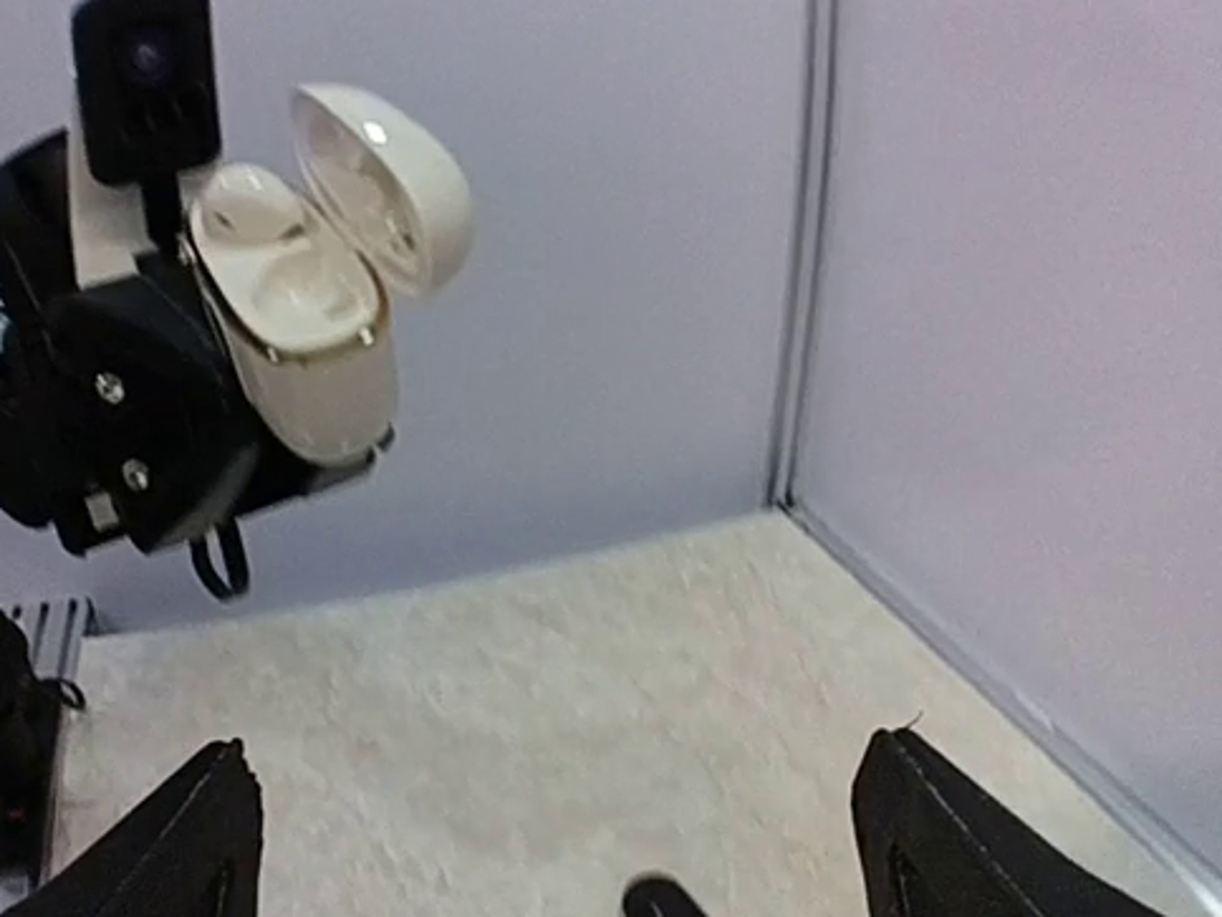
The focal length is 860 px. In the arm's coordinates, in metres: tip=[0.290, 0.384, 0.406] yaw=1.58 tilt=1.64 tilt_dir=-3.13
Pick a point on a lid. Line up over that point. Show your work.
Lid: pixel (379, 173)
Where the gripper would land: below the image
Error right in the image ≈ -0.025 m
Error up in the image ≈ 0.060 m
Image right, in the arm's axes = (cos(yaw), sin(yaw)) = (cos(1.58), sin(1.58)) = (-0.009, 1.000)
Image up, in the arm's axes = (-sin(yaw), cos(yaw)) = (-1.000, -0.009)
Move = error right · image right + error up · image up = -0.025 · (-0.009, 1.000) + 0.060 · (-1.000, -0.009) = (-0.060, -0.026) m
Goal = tip + move = (0.290, 0.384) + (-0.060, -0.026) = (0.230, 0.358) m
Distance to move = √((-0.060)² + (-0.026)²) = 0.065 m
Already lined up (within 0.02 m)? 0.065 ≥ 0.02, so no
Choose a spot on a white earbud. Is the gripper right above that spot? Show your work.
White earbud: pixel (251, 210)
Where the gripper would land: below the image
Error right in the image ≈ -0.048 m
Error up in the image ≈ 0.064 m
Image right, in the arm's axes = (cos(yaw), sin(yaw)) = (cos(1.58), sin(1.58)) = (-0.009, 1.000)
Image up, in the arm's axes = (-sin(yaw), cos(yaw)) = (-1.000, -0.009)
Move = error right · image right + error up · image up = -0.048 · (-0.009, 1.000) + 0.064 · (-1.000, -0.009) = (-0.064, -0.049) m
Goal = tip + move = (0.290, 0.384) + (-0.064, -0.049) = (0.226, 0.335) m
Distance to move = √((-0.064)² + (-0.049)²) = 0.081 m
Lined up (within 0.02 m)? 0.081 ≥ 0.02, so no
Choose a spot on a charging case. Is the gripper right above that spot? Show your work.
Charging case: pixel (301, 269)
Where the gripper would land: below the image
Error right in the image ≈ -0.038 m
Error up in the image ≈ 0.057 m
Image right, in the arm's axes = (cos(yaw), sin(yaw)) = (cos(1.58), sin(1.58)) = (-0.009, 1.000)
Image up, in the arm's axes = (-sin(yaw), cos(yaw)) = (-1.000, -0.009)
Move = error right · image right + error up · image up = -0.038 · (-0.009, 1.000) + 0.057 · (-1.000, -0.009) = (-0.057, -0.039) m
Goal = tip + move = (0.290, 0.384) + (-0.057, -0.039) = (0.233, 0.345) m
Distance to move = √((-0.057)² + (-0.039)²) = 0.069 m
Lined up (within 0.02 m)? 0.069 ≥ 0.02, so no
